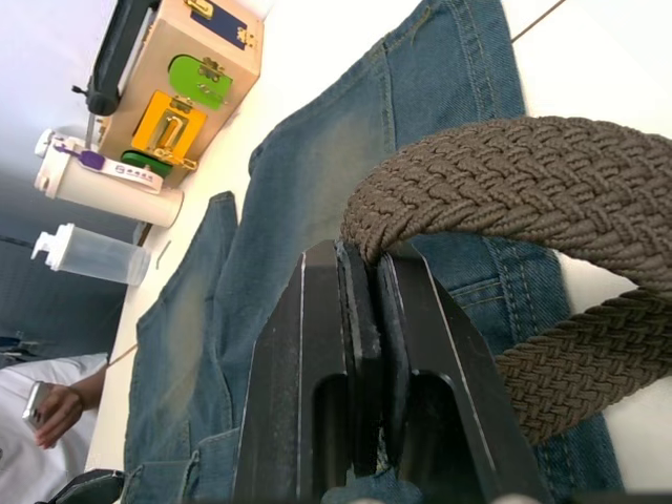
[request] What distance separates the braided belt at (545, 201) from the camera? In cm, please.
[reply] 6.6cm.
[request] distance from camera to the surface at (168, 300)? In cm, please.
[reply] 53.8cm or so.
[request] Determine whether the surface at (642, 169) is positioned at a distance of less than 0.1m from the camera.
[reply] Yes.
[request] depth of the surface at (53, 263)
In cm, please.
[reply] Looks like 63.7cm.
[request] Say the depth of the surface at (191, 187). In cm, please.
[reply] The depth is 62.3cm.
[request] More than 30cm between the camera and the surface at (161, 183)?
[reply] Yes.
